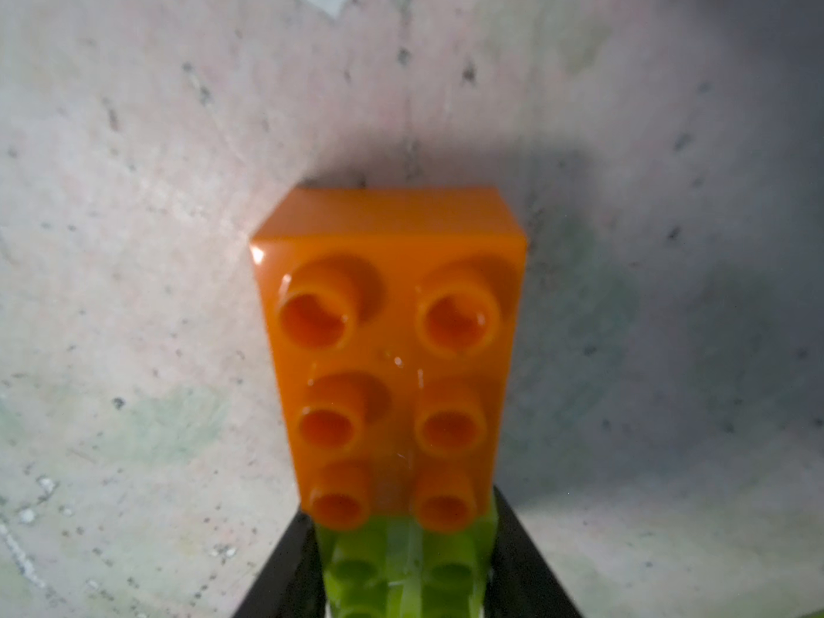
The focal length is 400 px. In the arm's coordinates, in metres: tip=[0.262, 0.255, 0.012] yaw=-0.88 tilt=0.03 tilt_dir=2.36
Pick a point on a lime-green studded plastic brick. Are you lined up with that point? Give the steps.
Lime-green studded plastic brick: pixel (400, 570)
Going straight down, the gripper lands at: (393, 502)
Offset right in the picture: about 0.002 m
Offset up in the picture: about 0.012 m (measured in the arm's xy plane; from this camera angle, the point appears below the landing spot)
Picture right, in the arm's axes = (cos(yaw), sin(yaw)) = (cos(-0.88), sin(-0.88)) = (0.637, -0.771)
Picture up, in the arm's axes = (-sin(yaw), cos(yaw)) = (0.771, 0.637)
Move = offset right * picture right + offset up * picture up = 0.002 * (0.637, -0.771) + 0.012 * (0.771, 0.637) = (0.011, 0.006) m
Goal = tip + move = (0.262, 0.255) + (0.011, 0.006) = (0.273, 0.261) m
Length of the move = sqrt(0.011^2 + 0.006^2) = 0.013 m
Lined up (within 0.02 m)? 0.013 < 0.02, so yes
